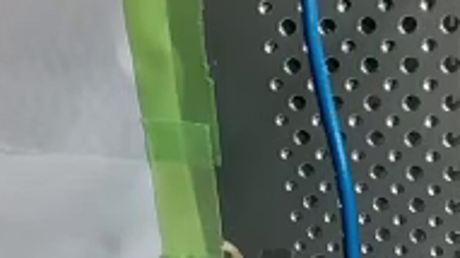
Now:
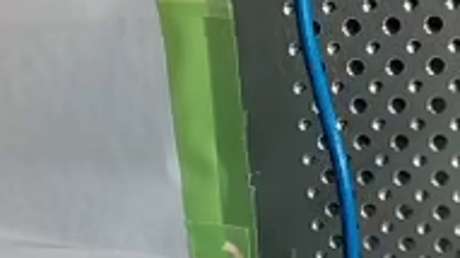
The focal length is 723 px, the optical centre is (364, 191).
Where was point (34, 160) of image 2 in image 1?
out of view
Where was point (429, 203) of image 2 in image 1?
[398, 92]
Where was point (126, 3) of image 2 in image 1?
out of view
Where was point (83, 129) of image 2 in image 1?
[28, 19]
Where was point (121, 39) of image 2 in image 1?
out of view
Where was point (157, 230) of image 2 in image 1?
[113, 130]
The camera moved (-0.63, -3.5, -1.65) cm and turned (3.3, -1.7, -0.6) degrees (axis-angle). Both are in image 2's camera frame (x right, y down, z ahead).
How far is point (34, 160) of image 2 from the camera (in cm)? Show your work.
In image 1: out of view, so can't triangulate
Estimated depth ≈ 43.5 cm
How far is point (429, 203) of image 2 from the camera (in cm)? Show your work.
In image 1: (398, 92)
Lens distortion: small
Without the rotation = (398, 92) rotated by (-3.3, 1.7, 0.6) degrees = (420, 134)
Disparity in y = 134 - 203 = -69 px
Pixels from centre = 134 - 191 = -57 px
Depth = (focal length * move down - pixels from centre * move ahead) / disparity = (723 * (-3.5) - (-57) * (-1.65)) / (-69) = (-2530.5 - 94.05) / (-69) = -2624.55 / (-69) = 38.0 cm
